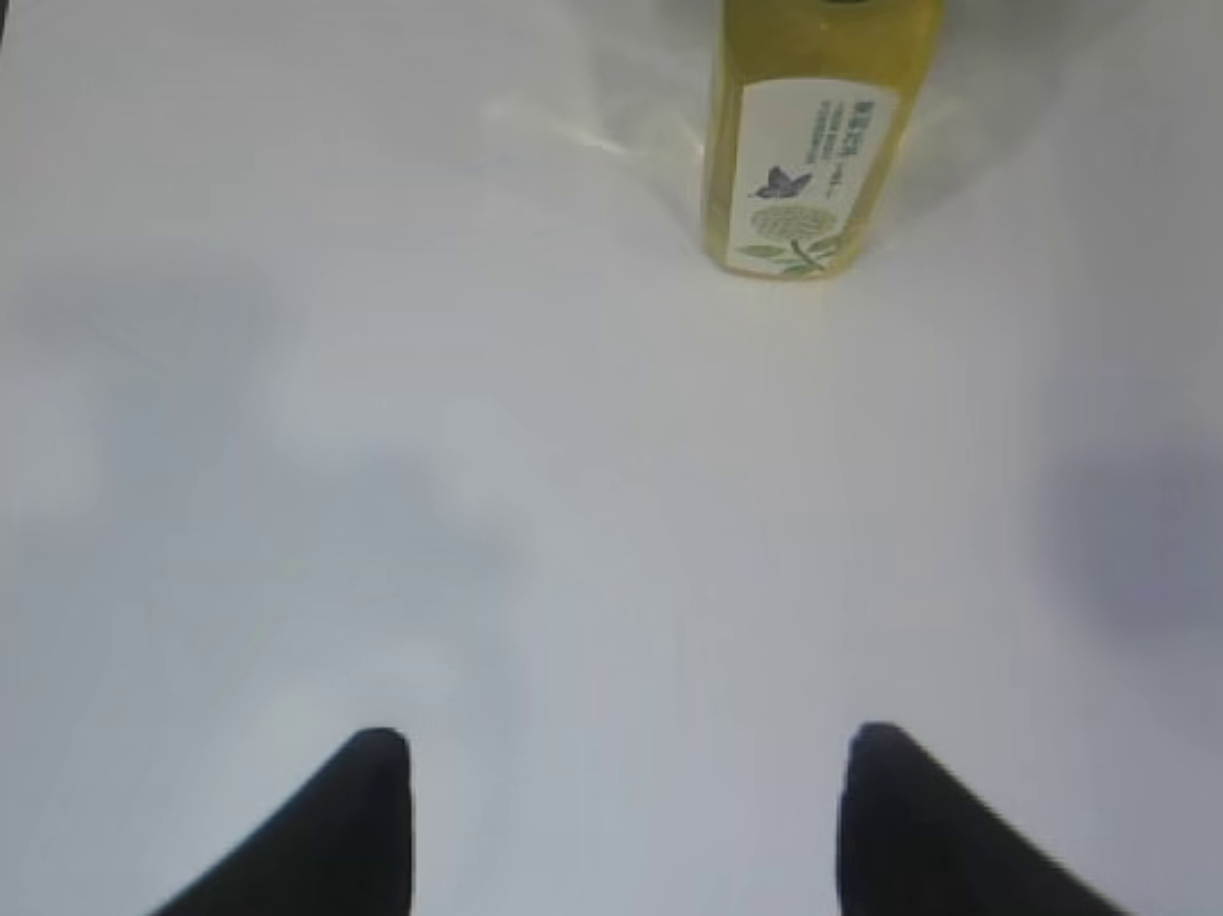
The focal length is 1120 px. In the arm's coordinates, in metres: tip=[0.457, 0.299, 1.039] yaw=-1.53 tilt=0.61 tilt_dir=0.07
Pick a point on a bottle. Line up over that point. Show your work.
Bottle: pixel (814, 139)
Spot straight below the gripper: (626, 794)
Gap right in the image ~ 0.055 m
Gap up in the image ~ 0.190 m
Image right, in the arm's axes = (cos(yaw), sin(yaw)) = (cos(-1.53), sin(-1.53)) = (0.041, -0.999)
Image up, in the arm's axes = (-sin(yaw), cos(yaw)) = (0.999, 0.041)
Move = gap right * image right + gap up * image up = 0.055 * (0.041, -0.999) + 0.190 * (0.999, 0.041) = (0.192, -0.047) m
Target = tip + move = (0.457, 0.299) + (0.192, -0.047) = (0.649, 0.252) m
Distance to move = sqrt(0.192**2 + (-0.047)**2) = 0.198 m
Lined up before the move (within 0.02 m)? 0.198 >= 0.02, so no
